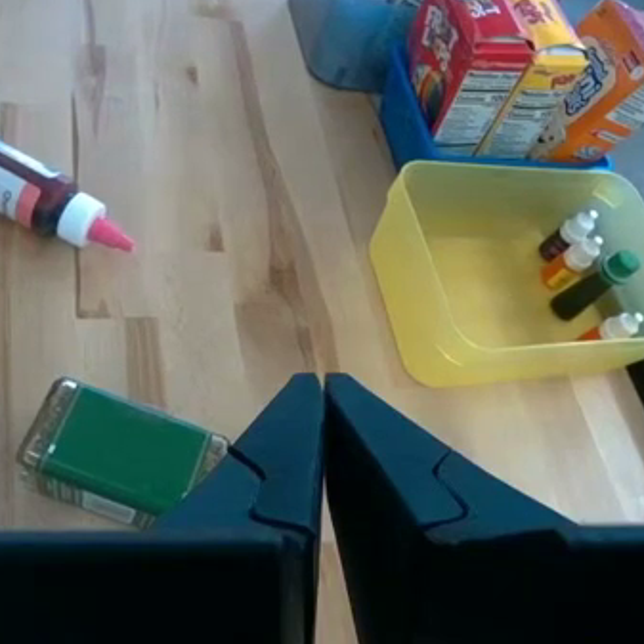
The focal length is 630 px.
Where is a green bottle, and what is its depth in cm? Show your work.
Position in the image: (574, 300)
Edge pixels: (555, 315), (635, 255)
Span in pixels = sqrt((635 - 555)^2 + (315 - 255)^2) = 100 px
Actual span: about 6.6 cm
Depth = focal length * actual span / span in pixels = 630 * 6.6 / 100 = 41.6 cm
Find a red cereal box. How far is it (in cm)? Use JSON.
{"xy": [472, 48], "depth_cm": 35.2}
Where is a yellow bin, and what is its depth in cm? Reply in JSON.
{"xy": [472, 214], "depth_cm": 42.2}
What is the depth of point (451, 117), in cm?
38.7
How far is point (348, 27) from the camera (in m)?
0.441
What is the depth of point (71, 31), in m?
0.438
